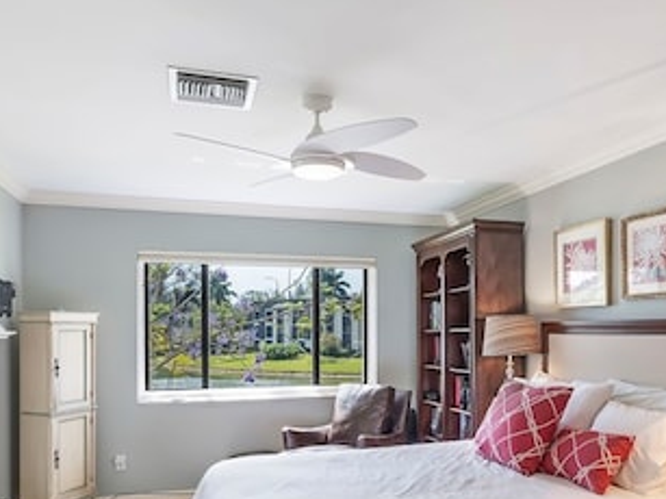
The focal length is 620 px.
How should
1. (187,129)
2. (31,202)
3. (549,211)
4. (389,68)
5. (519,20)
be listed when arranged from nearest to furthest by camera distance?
(519,20), (389,68), (187,129), (549,211), (31,202)

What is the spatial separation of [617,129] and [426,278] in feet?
7.84

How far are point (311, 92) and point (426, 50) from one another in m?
0.60

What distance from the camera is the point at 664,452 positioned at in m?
2.36

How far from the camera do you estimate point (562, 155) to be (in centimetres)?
379

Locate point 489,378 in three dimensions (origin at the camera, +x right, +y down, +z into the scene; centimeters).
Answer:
(112, 92, 425)

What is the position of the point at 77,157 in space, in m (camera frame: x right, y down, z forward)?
(-1.57, -0.54, 4.08)

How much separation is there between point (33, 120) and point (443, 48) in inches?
85.2

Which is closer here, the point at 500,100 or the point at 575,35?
the point at 575,35

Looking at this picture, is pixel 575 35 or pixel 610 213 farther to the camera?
pixel 610 213

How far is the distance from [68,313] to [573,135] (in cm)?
356

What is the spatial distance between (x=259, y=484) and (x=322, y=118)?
5.94 feet

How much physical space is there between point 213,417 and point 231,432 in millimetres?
197

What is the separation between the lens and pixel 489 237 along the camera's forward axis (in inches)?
173

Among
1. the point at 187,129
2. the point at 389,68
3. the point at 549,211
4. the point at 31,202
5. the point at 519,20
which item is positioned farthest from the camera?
the point at 31,202

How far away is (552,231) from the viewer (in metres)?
4.13

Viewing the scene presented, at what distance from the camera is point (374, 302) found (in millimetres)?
5689

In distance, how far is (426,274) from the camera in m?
5.41

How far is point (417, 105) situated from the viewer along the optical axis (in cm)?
306

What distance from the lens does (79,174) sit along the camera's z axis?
4.50 m

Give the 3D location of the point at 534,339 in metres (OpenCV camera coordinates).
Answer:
(1.35, 0.60, 3.99)

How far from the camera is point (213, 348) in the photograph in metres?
5.49

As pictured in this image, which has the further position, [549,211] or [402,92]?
[549,211]
